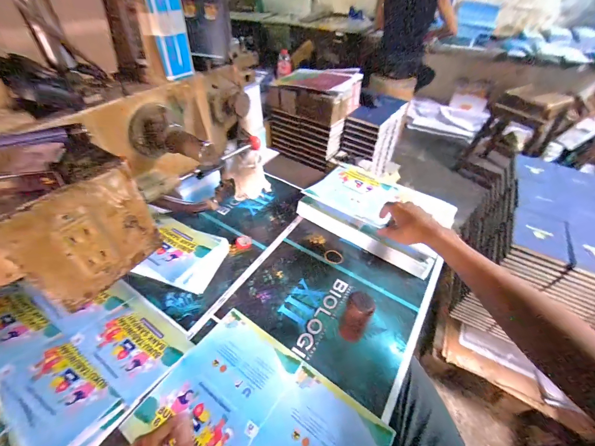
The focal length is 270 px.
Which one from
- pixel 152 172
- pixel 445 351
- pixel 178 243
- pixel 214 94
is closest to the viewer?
pixel 152 172

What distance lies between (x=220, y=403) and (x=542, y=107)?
2.624 meters

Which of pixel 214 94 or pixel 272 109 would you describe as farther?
pixel 272 109

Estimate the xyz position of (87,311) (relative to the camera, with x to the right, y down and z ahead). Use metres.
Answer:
(-0.351, 0.149, 0.459)

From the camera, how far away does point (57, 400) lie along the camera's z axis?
0.354 meters

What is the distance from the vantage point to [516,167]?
4.155ft

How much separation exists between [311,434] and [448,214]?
54.5cm

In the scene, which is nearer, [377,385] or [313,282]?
[377,385]

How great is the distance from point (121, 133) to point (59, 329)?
325mm

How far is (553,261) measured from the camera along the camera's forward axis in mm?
856

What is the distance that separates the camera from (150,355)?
1.389 ft

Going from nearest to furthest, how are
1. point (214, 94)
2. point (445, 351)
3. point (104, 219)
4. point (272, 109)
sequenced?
point (104, 219) < point (214, 94) < point (445, 351) < point (272, 109)

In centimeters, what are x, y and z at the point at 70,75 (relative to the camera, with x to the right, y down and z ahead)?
(-26.1, -17.0, 31.5)

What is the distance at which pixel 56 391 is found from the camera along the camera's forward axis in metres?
0.362

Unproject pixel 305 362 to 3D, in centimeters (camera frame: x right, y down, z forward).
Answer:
(1.2, 22.2, 43.7)

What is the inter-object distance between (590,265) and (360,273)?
0.888 metres

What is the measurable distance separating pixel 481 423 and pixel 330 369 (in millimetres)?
1061

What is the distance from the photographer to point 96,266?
29.0 centimetres

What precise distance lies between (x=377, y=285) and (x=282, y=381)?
250 millimetres

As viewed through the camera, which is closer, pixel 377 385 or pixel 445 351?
pixel 377 385

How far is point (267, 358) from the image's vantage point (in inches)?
17.27

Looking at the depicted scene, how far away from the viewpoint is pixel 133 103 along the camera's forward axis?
1.144 feet

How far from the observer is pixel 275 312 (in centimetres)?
49.4
